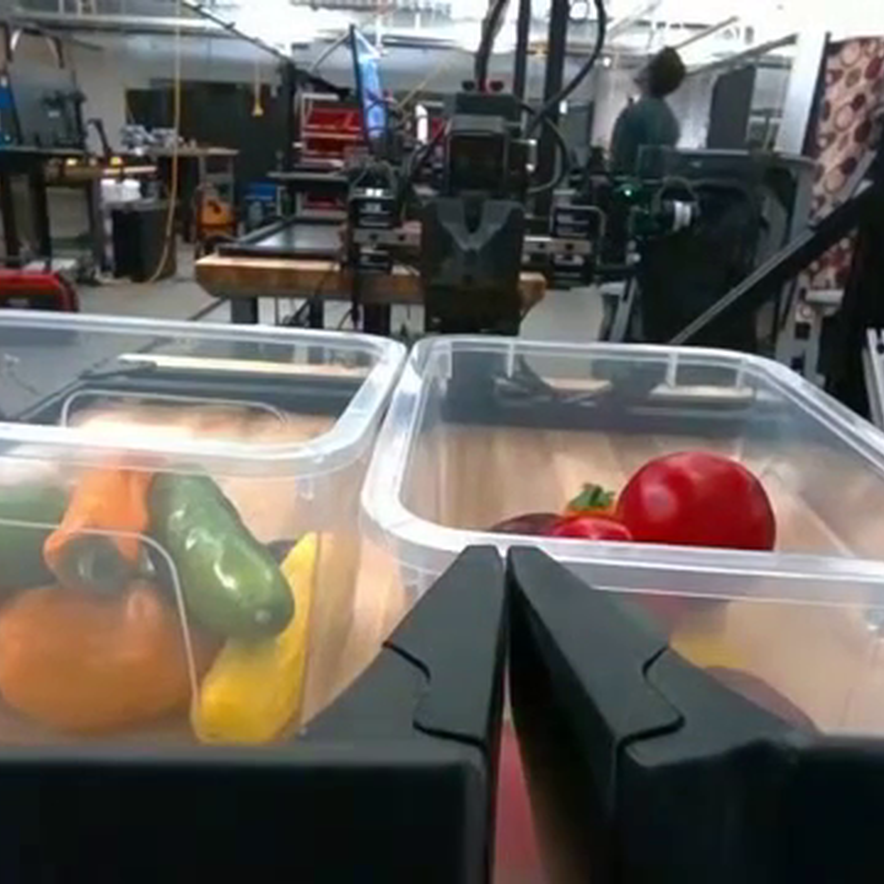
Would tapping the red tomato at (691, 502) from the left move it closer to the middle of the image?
no

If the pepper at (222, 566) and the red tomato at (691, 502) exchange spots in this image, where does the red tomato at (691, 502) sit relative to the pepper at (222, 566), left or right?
left

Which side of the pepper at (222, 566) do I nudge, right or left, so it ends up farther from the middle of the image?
right

